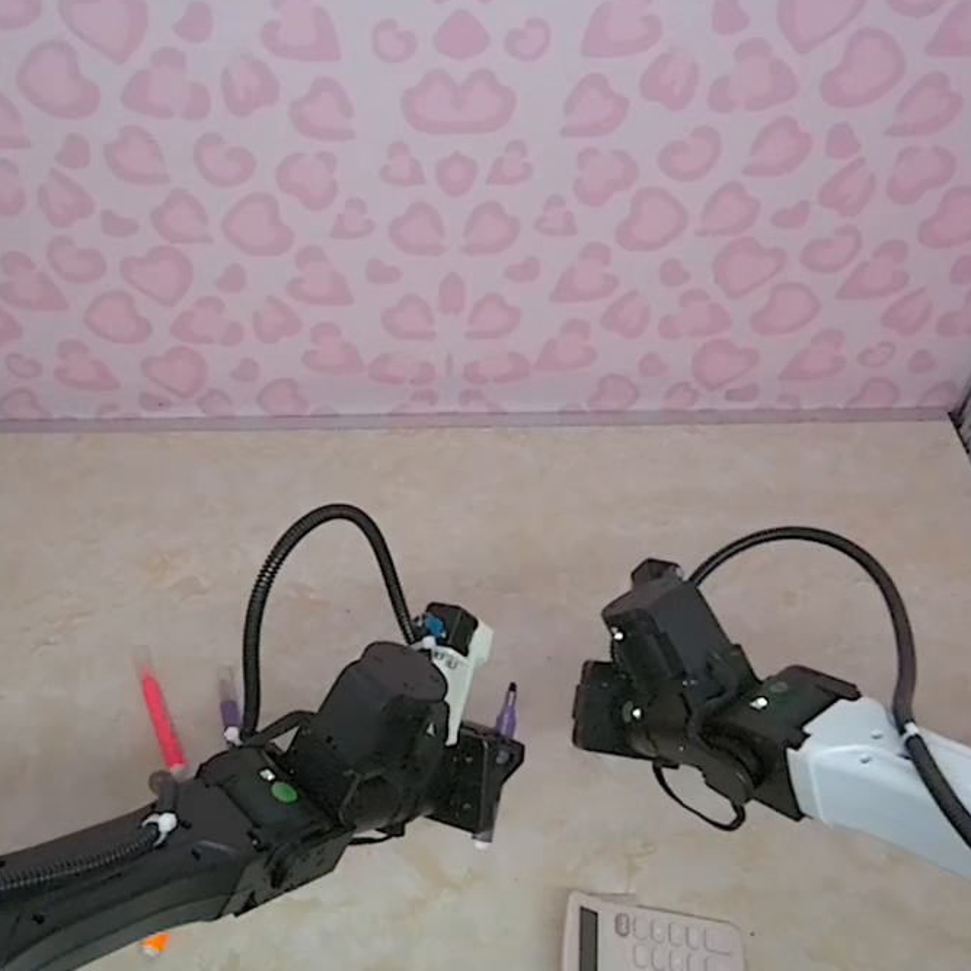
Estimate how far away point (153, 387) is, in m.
1.232
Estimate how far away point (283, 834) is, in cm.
58.9
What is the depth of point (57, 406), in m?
1.249
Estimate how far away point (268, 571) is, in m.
0.637
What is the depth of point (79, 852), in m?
0.520
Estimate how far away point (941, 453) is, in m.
1.215
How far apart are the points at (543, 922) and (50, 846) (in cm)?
48.6
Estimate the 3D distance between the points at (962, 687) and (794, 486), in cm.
27.2
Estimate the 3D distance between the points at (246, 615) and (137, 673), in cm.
42.2
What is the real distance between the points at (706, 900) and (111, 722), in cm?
53.8
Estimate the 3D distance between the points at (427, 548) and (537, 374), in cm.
25.1
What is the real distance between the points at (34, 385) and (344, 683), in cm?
74.5
